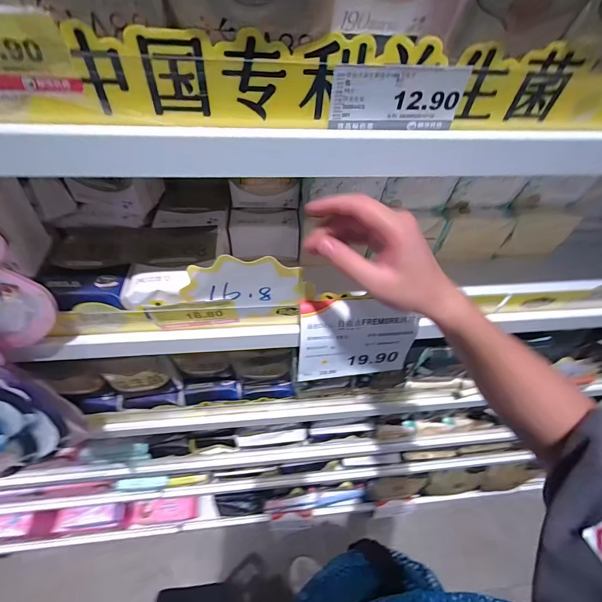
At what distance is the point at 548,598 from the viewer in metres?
0.238

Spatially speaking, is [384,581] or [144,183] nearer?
[144,183]

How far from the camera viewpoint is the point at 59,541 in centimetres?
107.0

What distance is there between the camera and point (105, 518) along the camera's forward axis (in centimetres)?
100.4

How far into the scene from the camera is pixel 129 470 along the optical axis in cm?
74.5

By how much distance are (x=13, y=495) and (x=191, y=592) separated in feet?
3.019

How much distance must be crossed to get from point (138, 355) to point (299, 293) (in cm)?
23.8

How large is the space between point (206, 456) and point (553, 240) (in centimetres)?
79.4

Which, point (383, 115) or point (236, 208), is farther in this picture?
point (236, 208)

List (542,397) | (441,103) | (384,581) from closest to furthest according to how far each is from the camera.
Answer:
1. (441,103)
2. (542,397)
3. (384,581)

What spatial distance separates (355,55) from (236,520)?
4.574ft

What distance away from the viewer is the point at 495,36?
193 millimetres

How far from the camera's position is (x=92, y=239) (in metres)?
0.373

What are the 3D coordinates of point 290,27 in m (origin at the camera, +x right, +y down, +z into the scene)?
(-0.006, -0.152, 0.182)

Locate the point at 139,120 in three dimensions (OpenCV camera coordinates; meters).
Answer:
(-0.105, -0.117, 0.213)

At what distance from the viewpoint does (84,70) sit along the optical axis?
0.618 feet

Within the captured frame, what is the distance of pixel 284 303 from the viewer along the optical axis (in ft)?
1.183

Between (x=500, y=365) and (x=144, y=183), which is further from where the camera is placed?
(x=144, y=183)

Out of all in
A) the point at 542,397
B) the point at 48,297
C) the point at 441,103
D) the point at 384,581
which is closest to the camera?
the point at 441,103

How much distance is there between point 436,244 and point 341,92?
0.996 ft

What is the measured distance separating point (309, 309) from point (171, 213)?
0.764 ft

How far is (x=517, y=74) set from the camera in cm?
21.2

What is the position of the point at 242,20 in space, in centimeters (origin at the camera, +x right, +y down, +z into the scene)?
(-3.2, -15.1, 17.7)
